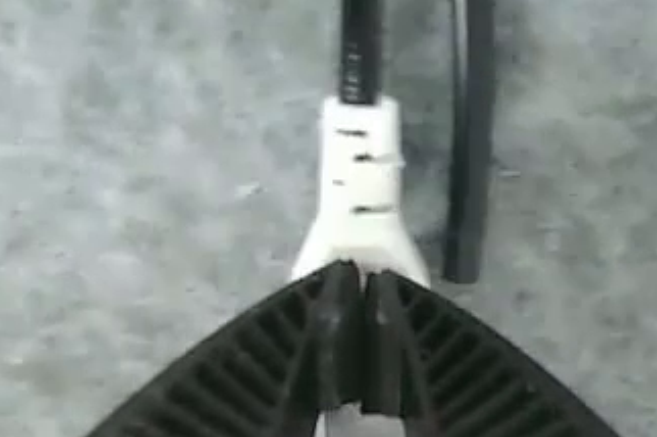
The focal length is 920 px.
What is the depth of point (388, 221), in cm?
13.1
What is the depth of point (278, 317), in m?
0.114
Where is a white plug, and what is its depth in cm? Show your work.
Location: (364, 176)
Edge pixels: (360, 263), (367, 104)
Size in pixels = sqrt((367 - 360)^2 + (263 - 104)^2) = 159 px
Actual size ≈ 2.3 cm
Distance = focal length * actual size / size in pixels = 920 * 2.3 / 159 = 13.3 cm
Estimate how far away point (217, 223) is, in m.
0.131
